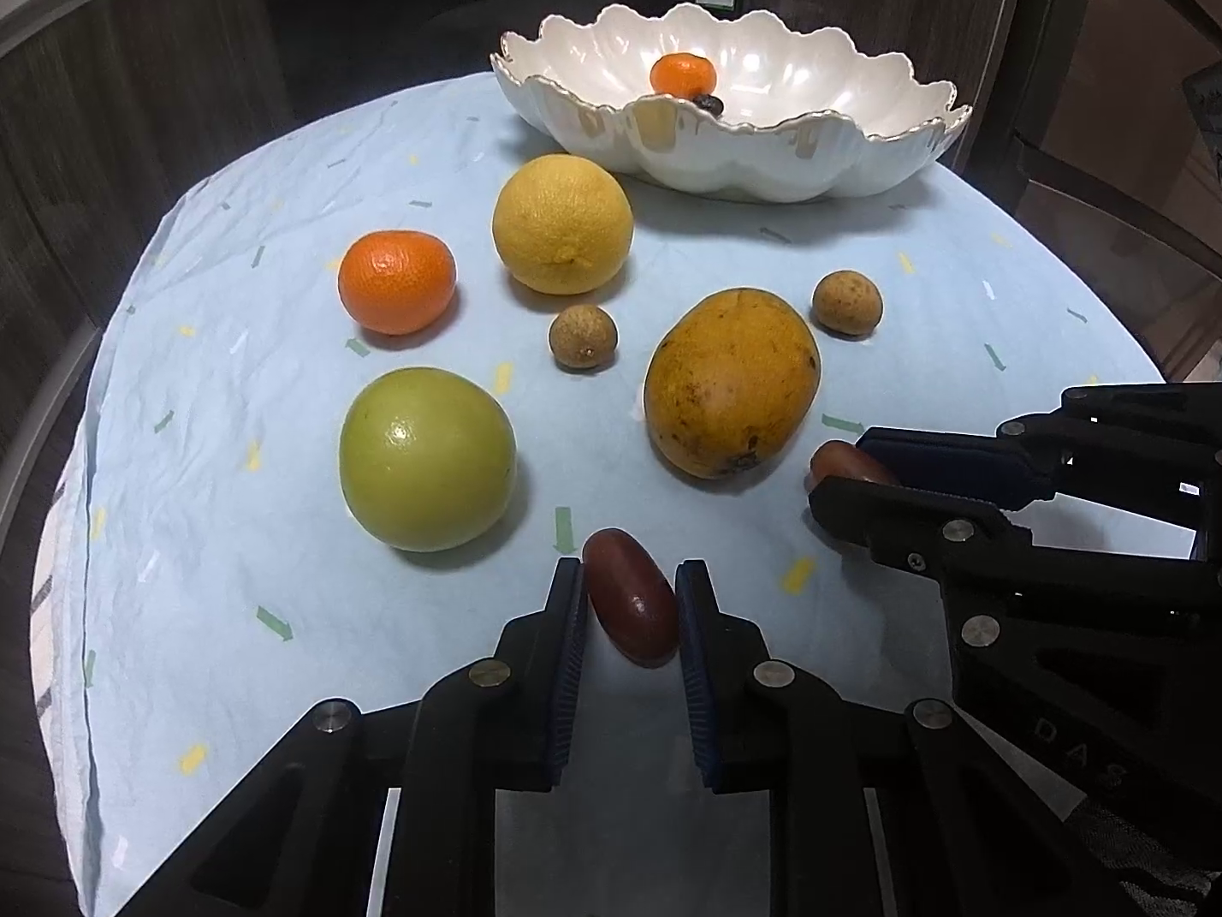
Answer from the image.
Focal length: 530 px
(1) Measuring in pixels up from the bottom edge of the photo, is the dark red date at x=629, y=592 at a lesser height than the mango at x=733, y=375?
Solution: Yes.
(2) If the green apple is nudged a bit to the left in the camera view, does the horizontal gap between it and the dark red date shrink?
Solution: No.
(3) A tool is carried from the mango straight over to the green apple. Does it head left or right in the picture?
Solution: Left.
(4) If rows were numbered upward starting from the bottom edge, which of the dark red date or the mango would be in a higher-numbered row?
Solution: The mango.
